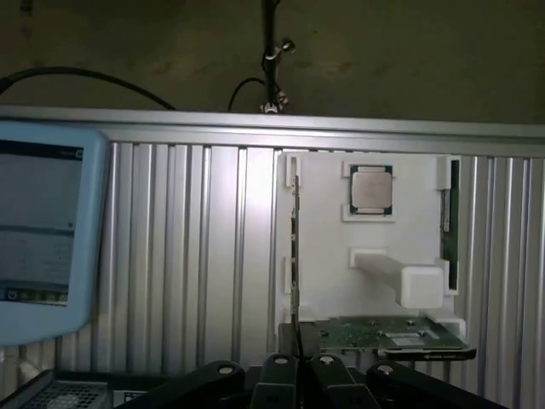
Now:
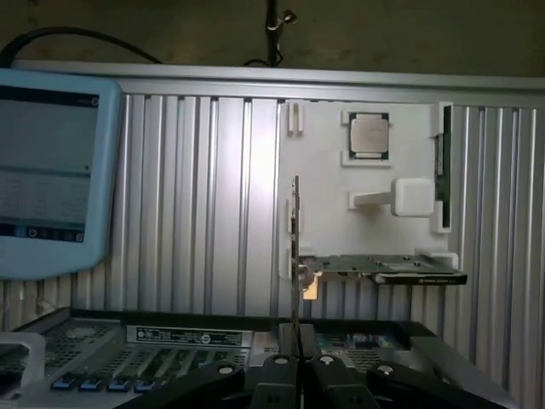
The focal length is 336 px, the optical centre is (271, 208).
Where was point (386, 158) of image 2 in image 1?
[389, 213]
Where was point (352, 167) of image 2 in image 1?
[354, 222]
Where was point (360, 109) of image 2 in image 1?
[362, 161]
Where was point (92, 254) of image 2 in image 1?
[76, 318]
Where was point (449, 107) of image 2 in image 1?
[456, 161]
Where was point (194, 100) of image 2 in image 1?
[185, 148]
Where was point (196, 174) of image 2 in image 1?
[187, 227]
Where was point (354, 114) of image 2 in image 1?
[356, 167]
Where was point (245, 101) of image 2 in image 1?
[240, 149]
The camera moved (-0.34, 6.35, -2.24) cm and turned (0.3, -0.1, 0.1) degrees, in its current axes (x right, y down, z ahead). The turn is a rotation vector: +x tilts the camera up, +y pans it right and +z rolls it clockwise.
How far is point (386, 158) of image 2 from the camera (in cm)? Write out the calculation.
Same point in image 1: (389, 213)
Lens distortion: small
Without the rotation = (389, 213) rotated by (-0.3, 0.1, -0.1) degrees = (390, 215)
Shift in y = 215 - 158 = 57 px
Pixels from centre = 215 - 208 = 7 px
Depth = (focal length · move down - pixels from centre · move ahead) / shift = (336 · 6.35 - 7 · (-2.24)) / 57 = (2133.6 - (-15.68)) / 57 = 2149.28 / 57 = 37.7 cm
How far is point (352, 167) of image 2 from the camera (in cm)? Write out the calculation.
Same point in image 1: (354, 222)
Lens distortion: small
Without the rotation = (354, 222) rotated by (-0.3, 0.1, -0.1) degrees = (355, 224)
Shift in y = 224 - 167 = 57 px
Pixels from centre = 224 - 208 = 16 px
Depth = (focal length · move down - pixels from centre · move ahead) / shift = (336 · 6.35 - 16 · (-2.24)) / 57 = (2133.6 - (-35.84)) / 57 = 2169.44 / 57 = 38.1 cm
